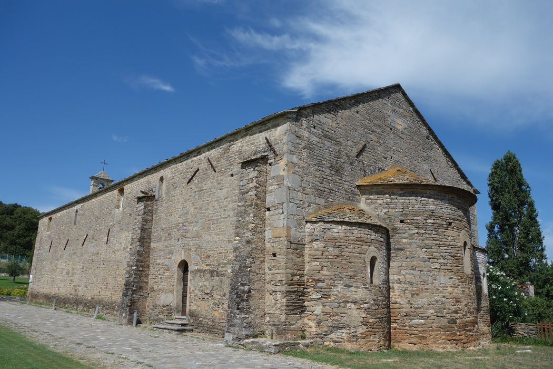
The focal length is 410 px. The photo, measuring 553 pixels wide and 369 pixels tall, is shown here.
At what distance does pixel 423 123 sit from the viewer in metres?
18.8

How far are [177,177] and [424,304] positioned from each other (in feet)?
36.8

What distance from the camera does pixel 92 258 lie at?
2370cm

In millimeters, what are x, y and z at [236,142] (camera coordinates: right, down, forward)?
(-1485, -1584, 15352)

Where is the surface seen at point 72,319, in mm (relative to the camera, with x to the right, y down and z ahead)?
(-9403, 6224, 18938)

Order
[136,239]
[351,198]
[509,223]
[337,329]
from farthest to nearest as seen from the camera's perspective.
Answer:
1. [509,223]
2. [136,239]
3. [351,198]
4. [337,329]

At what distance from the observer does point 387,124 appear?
16797mm

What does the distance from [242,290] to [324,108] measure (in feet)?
22.1

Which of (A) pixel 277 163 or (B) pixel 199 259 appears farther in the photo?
(B) pixel 199 259

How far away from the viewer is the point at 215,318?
1417 cm

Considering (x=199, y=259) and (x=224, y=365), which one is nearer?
(x=224, y=365)

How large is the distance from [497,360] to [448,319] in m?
1.66

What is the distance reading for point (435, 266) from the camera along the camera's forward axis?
1291cm

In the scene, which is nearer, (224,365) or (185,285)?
(224,365)

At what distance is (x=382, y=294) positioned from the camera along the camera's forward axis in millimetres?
12438

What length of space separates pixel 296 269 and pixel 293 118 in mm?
4771

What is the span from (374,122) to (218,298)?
8.88 m

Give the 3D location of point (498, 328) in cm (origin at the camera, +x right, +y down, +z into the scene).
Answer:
(927, 602, 1717)

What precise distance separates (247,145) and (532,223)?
23759 mm

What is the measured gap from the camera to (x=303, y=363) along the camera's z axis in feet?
31.0

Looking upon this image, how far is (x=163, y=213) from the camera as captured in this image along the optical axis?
18.4 meters

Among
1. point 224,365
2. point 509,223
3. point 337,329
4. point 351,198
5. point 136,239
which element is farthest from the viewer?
point 509,223

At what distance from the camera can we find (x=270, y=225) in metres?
12.8
